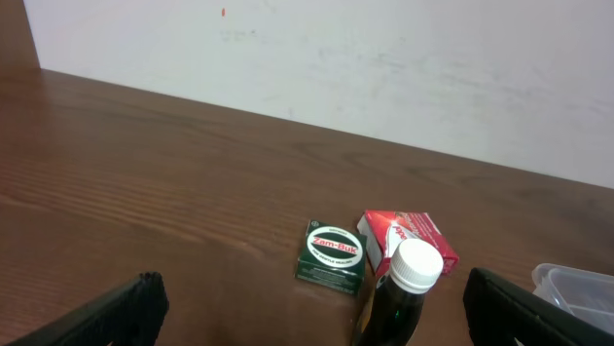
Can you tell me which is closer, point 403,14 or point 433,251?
point 433,251

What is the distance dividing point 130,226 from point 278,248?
0.151 m

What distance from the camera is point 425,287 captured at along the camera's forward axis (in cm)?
19.1

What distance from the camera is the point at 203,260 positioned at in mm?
298

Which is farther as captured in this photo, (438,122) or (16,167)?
(438,122)

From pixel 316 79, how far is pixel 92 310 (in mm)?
534

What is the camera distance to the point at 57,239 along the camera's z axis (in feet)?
0.946

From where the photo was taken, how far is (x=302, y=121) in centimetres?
60.5

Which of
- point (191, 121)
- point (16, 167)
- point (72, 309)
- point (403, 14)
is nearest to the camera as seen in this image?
point (72, 309)

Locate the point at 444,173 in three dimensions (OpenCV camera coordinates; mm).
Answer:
(238, 0, 546)

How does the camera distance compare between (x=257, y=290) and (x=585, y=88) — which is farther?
(x=585, y=88)

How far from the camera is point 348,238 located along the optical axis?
1.054 feet

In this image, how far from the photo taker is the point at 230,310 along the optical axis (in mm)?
260

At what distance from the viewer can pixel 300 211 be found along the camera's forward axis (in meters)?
0.387

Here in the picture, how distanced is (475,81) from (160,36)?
550 millimetres

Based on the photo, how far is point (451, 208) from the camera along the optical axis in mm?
456

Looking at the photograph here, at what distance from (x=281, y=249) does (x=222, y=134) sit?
0.265 metres

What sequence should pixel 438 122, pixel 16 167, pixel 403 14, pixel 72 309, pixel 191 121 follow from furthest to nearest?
pixel 438 122 → pixel 191 121 → pixel 403 14 → pixel 16 167 → pixel 72 309

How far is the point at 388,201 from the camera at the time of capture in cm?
44.1

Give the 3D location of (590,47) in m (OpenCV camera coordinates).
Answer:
(0.447, -0.198, 0.494)

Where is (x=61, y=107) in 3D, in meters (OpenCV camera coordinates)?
(-0.390, -0.104, 0.499)

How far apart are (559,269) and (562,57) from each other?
44.8 cm

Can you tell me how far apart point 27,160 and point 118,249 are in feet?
0.653
